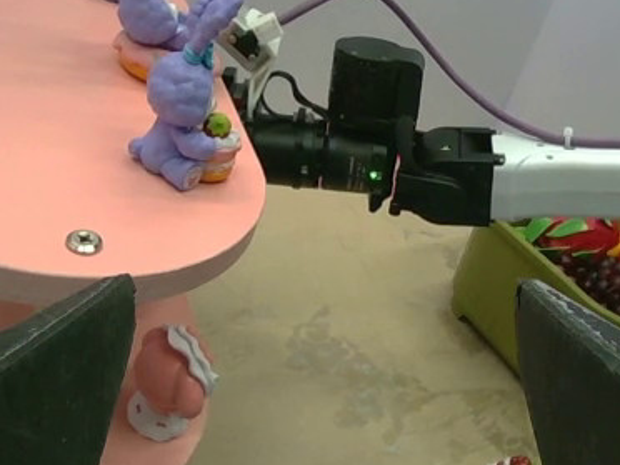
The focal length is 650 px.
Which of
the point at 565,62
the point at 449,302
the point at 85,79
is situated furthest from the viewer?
the point at 565,62

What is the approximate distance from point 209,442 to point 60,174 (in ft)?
1.320

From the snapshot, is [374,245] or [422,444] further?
[374,245]

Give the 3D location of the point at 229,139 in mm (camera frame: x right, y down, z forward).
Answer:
(-37, -43, 301)

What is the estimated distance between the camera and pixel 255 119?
19.53 inches

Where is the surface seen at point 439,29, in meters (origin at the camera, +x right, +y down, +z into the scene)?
(0.221, -0.349, 1.079)

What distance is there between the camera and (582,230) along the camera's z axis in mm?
838

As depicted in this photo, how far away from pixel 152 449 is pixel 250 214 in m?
0.164

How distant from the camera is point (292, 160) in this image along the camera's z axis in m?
0.500

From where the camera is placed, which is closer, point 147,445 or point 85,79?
point 85,79

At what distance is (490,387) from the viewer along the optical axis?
763mm

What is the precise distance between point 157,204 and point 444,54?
939 millimetres

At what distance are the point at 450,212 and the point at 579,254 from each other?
444 mm

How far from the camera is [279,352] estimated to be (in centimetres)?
72.8

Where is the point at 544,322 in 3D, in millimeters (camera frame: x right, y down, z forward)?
(45, 17, 123)

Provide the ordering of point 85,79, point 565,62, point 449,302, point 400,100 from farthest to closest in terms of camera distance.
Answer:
point 565,62 → point 449,302 → point 400,100 → point 85,79

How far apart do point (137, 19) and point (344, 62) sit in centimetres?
16.6

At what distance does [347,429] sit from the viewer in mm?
666

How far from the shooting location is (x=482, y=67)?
1180 mm

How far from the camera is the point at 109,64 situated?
1.221 feet

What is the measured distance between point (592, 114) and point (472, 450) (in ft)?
2.263

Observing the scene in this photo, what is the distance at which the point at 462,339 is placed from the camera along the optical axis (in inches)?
32.25

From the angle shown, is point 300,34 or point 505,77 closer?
point 300,34
